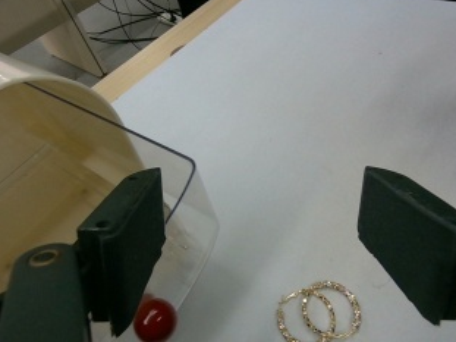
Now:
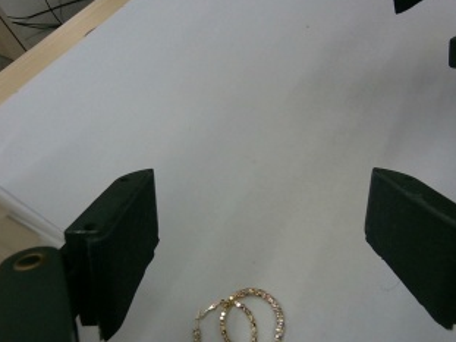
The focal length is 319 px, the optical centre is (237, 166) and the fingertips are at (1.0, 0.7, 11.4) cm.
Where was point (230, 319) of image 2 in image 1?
[311, 306]
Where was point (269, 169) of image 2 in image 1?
[343, 179]
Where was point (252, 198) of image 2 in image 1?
[329, 204]
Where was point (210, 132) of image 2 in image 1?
[288, 144]
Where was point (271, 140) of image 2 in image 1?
[346, 154]
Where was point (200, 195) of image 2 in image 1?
[280, 198]
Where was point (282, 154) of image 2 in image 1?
[356, 167]
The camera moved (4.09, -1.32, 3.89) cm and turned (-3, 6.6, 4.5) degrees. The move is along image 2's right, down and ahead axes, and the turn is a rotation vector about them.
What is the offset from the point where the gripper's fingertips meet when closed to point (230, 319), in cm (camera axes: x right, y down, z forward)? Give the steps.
Same point in image 1: (311, 306)
Lens distortion: small
Corrected for the turn = (311, 306) rotated by (3, -6.6, -4.5) degrees = (282, 279)
Disparity in x = 282 - 230 = 52 px
Pixels from centre = 282 - 237 = 45 px
Depth = (focal length · move right - pixels from centre · move ahead) / disparity = (319 · 4.09 - 45 · 3.89) / 52 = (1304.71 - 175.05) / 52 = 1129.66 / 52 = 21.7 cm
Right of the camera = (x - centre x) · depth / focal length = (230 - 237) · 21.7 / 319 = -0.5 cm
Down from the camera = (y - centre y) · depth / focal length = (319 - 166) · 21.7 / 319 = 10.4 cm
From the fingertips = (right, down, depth) - fingertips = (-0.5, 10.4, 21.7) - (1.0, 0.7, 11.4) = (-1.5, 9.7, 10.3) cm
Between the fingers? no
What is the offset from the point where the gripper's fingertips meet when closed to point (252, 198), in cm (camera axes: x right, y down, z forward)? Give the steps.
Same point in image 1: (329, 204)
Lens distortion: small
Corrected for the turn = (329, 204) rotated by (3, -6.6, -4.5) degrees = (292, 181)
Disparity in x = 292 - 252 = 40 px
Pixels from centre = 292 - 237 = 55 px
Depth = (focal length · move right - pixels from centre · move ahead) / disparity = (319 · 4.09 - 55 · 3.89) / 40 = (1304.71 - 213.95) / 40 = 1090.76 / 40 = 27.3 cm
Right of the camera = (x - centre x) · depth / focal length = (252 - 237) · 27.3 / 319 = 1.3 cm
Down from the camera = (y - centre y) · depth / focal length = (198 - 166) · 27.3 / 319 = 2.7 cm
From the fingertips = (right, down, depth) - fingertips = (1.3, 2.7, 27.3) - (1.0, 0.7, 11.4) = (0.3, 2.0, 15.9) cm
Between the fingers? no
